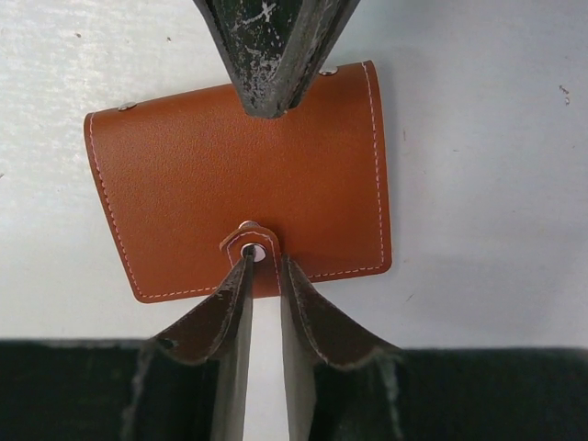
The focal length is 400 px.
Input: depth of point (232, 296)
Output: 10.2 centimeters
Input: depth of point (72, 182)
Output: 15.8 centimeters
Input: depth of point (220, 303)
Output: 9.7 centimeters
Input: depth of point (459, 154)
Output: 16.2 centimeters
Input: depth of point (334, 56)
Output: 14.7 centimeters
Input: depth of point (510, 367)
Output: 3.3 centimeters
